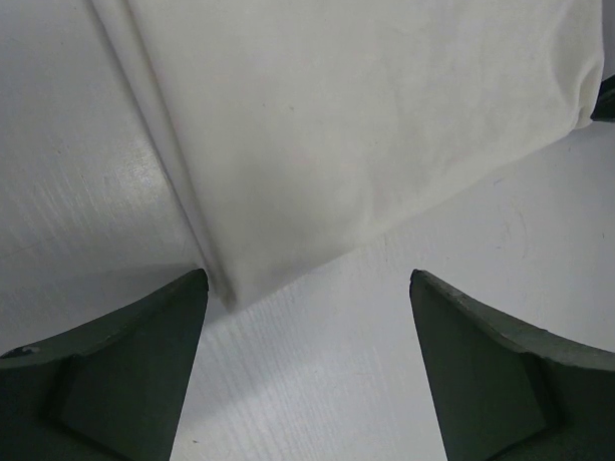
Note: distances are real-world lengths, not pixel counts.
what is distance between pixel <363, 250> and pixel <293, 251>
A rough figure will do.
About 4 cm.
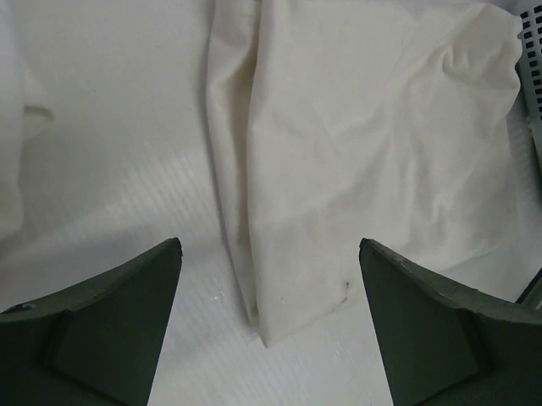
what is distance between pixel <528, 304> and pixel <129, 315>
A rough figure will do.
About 48 cm.
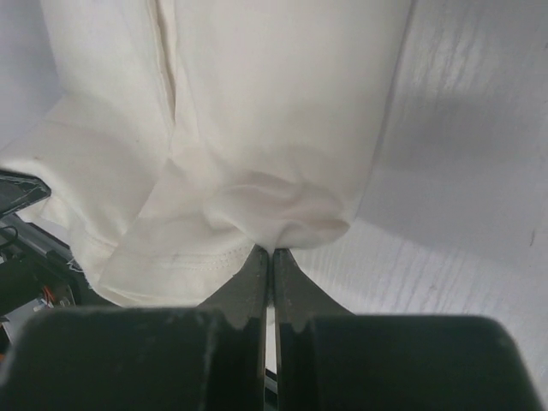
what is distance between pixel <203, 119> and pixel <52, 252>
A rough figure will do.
About 35 cm.
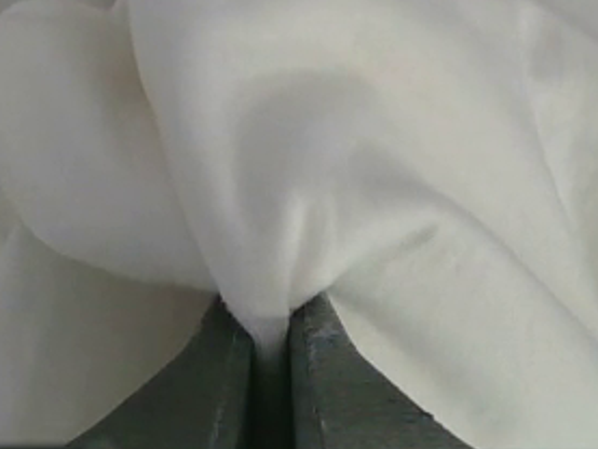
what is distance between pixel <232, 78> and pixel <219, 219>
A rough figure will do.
About 3 cm.
